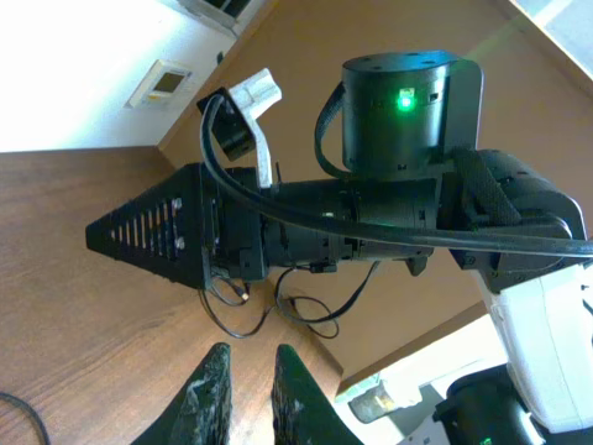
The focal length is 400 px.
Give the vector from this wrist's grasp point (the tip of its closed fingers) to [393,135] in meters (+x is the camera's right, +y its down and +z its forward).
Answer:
(0.060, -0.080, 0.121)

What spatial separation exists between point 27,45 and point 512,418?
0.745 meters

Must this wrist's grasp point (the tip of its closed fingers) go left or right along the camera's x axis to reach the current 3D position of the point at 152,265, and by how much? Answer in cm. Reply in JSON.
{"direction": "left", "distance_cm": 7.0}

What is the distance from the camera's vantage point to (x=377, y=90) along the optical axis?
0.205 metres

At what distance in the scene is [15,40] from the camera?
526 mm

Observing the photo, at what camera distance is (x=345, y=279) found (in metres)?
1.020

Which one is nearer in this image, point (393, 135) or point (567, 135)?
point (393, 135)

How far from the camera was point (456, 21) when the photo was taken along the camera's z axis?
831 millimetres

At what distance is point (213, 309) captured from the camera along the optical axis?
83.5 centimetres

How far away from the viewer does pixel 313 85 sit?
952 millimetres

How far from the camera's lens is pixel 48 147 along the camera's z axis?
760mm

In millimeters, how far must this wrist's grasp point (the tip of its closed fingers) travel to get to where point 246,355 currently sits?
771

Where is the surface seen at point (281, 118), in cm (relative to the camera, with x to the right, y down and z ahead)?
(-4.0, -25.8, 99.3)

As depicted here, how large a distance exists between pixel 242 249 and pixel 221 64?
89.6 centimetres

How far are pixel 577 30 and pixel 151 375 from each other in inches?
81.32

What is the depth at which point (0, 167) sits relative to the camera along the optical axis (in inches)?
25.76

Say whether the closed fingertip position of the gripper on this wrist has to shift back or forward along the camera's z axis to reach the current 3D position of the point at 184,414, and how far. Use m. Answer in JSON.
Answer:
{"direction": "back", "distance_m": 0.034}

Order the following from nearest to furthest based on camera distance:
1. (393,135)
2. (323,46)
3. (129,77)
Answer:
1. (393,135)
2. (129,77)
3. (323,46)

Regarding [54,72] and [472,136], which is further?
[54,72]

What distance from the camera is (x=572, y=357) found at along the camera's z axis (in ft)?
0.924

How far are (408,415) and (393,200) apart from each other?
2.743 metres

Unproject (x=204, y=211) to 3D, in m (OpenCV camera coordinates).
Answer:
(-0.048, -0.005, 0.207)

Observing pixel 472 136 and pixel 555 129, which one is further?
pixel 555 129

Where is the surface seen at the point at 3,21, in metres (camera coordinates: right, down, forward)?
(-0.388, -0.266, 0.493)

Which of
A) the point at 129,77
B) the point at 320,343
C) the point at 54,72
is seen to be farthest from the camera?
the point at 320,343

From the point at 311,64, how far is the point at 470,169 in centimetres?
78.7

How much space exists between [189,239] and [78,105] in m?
0.675
